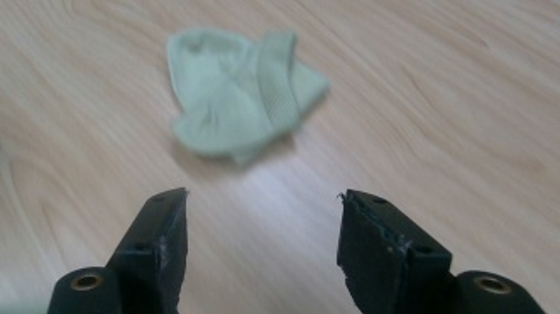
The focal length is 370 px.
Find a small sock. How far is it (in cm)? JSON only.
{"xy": [247, 92], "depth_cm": 21.9}
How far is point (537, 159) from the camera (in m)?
0.208
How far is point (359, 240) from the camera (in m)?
0.090
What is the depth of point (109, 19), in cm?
26.2
